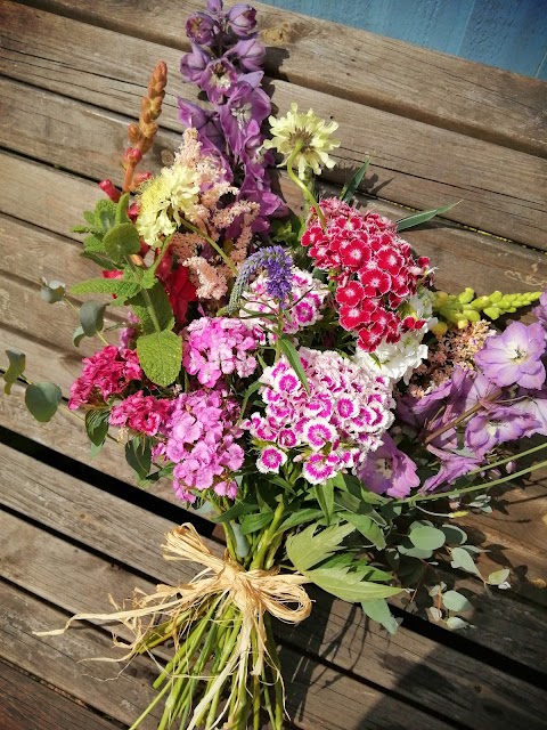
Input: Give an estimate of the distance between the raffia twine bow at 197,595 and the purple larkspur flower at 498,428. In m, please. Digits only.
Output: 0.248
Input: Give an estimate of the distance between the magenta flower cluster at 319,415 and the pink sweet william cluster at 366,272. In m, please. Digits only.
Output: 0.089
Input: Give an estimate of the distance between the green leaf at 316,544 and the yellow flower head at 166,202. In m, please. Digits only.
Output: 0.245
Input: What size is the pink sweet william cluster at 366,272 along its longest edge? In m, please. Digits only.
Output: 0.092
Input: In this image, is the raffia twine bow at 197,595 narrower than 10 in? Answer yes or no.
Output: Yes
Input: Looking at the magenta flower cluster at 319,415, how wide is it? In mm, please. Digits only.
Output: 87
